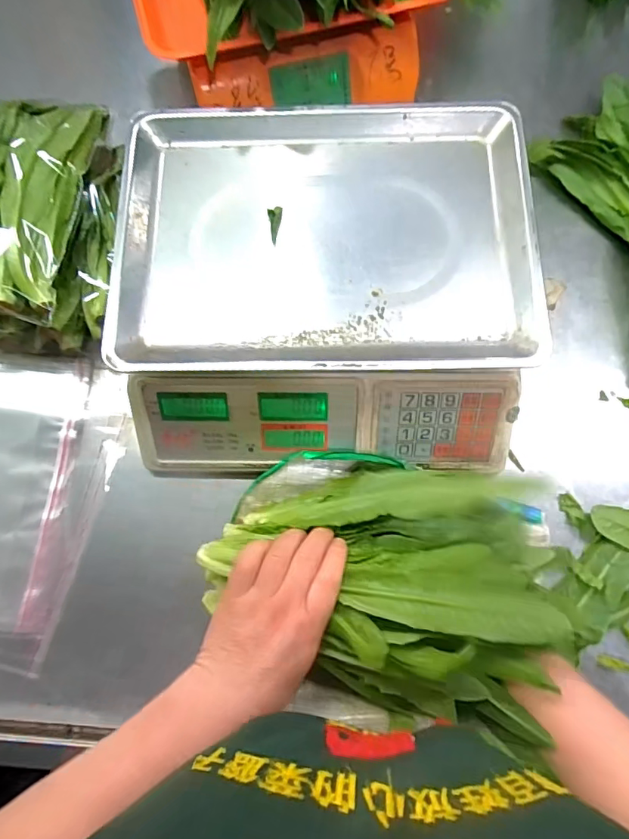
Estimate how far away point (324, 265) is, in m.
0.38
